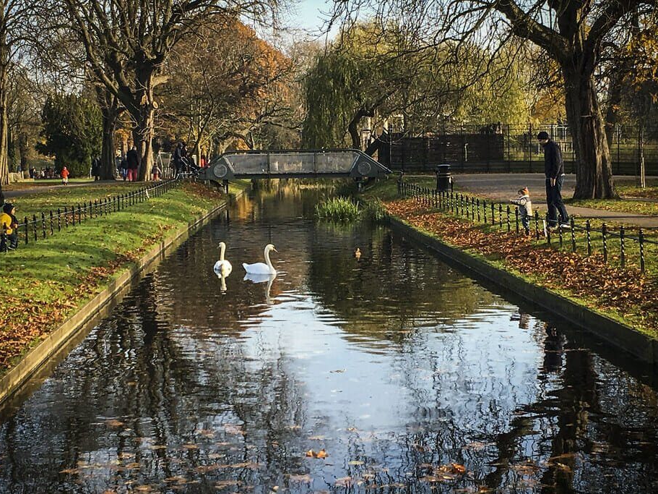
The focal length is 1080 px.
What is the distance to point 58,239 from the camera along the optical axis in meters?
25.3

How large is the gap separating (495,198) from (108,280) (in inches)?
837

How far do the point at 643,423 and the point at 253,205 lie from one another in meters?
40.7

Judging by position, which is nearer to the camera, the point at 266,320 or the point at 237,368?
the point at 237,368

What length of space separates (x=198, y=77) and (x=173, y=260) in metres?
40.6

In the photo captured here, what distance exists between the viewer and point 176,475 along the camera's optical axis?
8.11m

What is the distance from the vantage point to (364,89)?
58283mm

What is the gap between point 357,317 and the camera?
52.2ft

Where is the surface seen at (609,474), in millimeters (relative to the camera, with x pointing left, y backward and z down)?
(-2079, -8031, 1679)

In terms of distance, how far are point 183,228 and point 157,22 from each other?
66.2 ft

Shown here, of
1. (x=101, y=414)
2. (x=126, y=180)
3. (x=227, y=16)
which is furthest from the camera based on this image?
(x=126, y=180)

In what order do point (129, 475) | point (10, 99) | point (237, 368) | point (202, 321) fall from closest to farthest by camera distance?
point (129, 475) < point (237, 368) < point (202, 321) < point (10, 99)

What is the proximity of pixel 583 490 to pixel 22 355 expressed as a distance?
7.19 m

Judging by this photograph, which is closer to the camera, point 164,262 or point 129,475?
point 129,475

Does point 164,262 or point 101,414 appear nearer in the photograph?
point 101,414

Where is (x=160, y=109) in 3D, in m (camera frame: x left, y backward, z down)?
(10.61, -67.98, -8.65)

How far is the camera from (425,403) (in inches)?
409

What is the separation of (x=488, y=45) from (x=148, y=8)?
25.0m

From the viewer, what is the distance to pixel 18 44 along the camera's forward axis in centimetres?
4706

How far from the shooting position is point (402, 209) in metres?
39.5

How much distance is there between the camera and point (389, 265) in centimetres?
2308

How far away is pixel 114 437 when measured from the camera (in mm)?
9271

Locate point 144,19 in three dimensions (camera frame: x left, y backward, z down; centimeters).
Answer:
(859, -5010, -1057)
